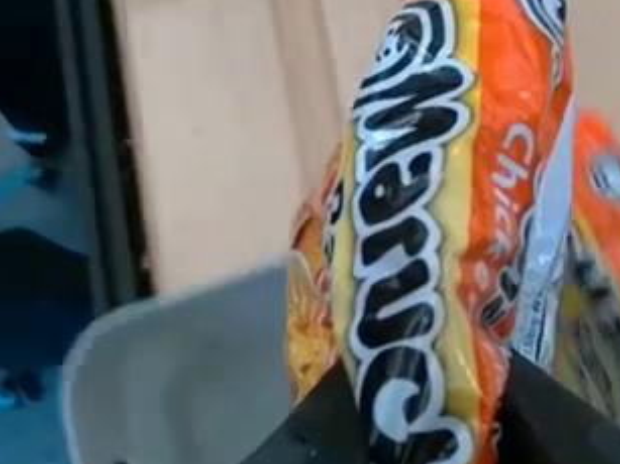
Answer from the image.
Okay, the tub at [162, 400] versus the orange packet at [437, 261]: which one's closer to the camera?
orange packet

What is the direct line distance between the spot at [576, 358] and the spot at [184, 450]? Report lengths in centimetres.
17

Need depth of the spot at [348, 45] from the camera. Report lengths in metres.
0.28

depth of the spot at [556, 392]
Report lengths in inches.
3

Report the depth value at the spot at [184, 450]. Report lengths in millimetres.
247

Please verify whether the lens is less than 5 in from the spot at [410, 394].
Yes

